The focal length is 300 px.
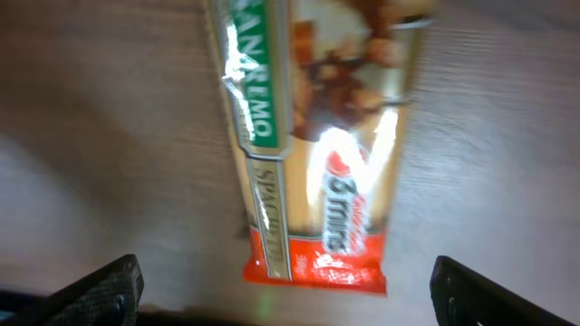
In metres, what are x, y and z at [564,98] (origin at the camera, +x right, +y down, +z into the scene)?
(0.125, -0.029, 0.132)

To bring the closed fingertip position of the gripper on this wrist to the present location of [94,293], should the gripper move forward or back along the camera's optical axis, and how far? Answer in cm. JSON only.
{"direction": "back", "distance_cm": 2.3}

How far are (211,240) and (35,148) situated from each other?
0.14m

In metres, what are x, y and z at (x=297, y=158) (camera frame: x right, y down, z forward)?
(0.005, -0.002, 0.134)

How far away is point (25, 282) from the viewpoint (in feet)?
1.06

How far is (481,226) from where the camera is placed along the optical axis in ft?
0.60

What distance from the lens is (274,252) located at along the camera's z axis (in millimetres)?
179

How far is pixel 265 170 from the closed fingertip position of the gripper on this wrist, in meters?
0.06

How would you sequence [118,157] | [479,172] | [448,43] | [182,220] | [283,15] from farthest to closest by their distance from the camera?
[182,220]
[118,157]
[479,172]
[448,43]
[283,15]

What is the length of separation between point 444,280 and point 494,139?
96 millimetres

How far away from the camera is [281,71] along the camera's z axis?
0.11 meters

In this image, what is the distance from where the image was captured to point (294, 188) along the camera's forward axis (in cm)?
14.5

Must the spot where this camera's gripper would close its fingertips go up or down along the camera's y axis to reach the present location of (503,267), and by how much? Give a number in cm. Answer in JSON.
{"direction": "down", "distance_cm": 3.8}

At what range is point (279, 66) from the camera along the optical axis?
0.358ft

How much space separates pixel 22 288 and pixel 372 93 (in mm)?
438

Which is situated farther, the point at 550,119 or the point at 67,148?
the point at 67,148

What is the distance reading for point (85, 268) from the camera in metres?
0.29

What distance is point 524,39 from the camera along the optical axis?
0.12m

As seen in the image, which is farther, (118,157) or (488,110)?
(118,157)

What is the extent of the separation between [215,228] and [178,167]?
0.06 metres

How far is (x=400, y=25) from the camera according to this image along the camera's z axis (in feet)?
0.32

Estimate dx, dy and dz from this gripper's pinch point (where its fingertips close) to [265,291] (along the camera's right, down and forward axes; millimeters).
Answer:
(-19, 81, 170)

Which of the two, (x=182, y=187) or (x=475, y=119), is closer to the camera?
(x=475, y=119)

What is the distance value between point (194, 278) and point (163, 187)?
0.364 feet

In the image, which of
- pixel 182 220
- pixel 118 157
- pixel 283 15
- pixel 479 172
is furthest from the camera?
pixel 182 220

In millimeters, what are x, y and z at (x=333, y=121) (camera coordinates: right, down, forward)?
(19, -17, 119)

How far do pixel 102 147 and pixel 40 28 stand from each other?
7.1 centimetres
